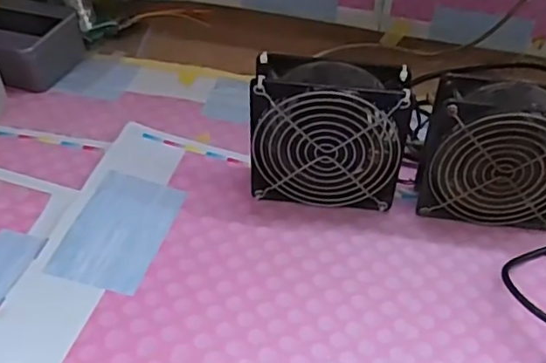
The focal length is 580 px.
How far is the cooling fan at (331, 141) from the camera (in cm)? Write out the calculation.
Edges: (249, 126), (409, 126)
Real size ~ 12.9 cm
Size in pixels = 409 - 249 = 160 px
Depth = focal length * real size / size in pixels = 580 * 12.9 / 160 = 46.8 cm
